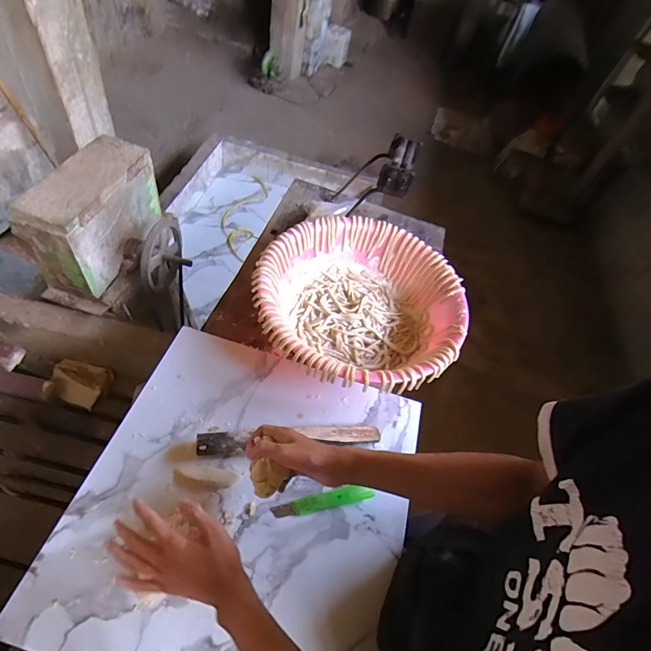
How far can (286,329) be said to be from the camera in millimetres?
672

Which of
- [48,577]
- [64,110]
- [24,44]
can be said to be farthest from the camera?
[64,110]

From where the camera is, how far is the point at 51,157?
161.7 cm

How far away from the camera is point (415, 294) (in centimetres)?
87.2

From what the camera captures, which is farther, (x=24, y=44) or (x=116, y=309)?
(x=24, y=44)

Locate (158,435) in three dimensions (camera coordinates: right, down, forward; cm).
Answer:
(-27.7, 18.2, 62.5)

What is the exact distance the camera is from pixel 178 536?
0.459 metres

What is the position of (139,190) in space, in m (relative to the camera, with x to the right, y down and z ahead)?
(-0.494, -0.358, 1.004)

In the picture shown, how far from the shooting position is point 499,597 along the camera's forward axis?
338 millimetres

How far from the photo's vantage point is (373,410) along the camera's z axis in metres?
0.714

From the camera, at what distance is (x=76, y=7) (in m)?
1.355

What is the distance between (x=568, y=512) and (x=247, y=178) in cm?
251.1

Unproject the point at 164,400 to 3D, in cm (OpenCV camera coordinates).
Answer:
(-28.1, 13.1, 65.8)

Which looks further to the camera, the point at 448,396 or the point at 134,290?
the point at 448,396

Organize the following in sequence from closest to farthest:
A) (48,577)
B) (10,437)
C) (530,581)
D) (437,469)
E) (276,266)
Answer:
(530,581), (437,469), (48,577), (276,266), (10,437)

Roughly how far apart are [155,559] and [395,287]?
70.0cm

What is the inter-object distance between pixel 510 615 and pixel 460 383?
1.671 meters

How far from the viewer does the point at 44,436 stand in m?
0.946

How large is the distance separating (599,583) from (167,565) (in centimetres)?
43.7

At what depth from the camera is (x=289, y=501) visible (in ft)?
1.961

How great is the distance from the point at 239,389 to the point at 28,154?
1.580 meters

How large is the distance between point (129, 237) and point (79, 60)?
988mm

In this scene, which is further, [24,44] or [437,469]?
[24,44]
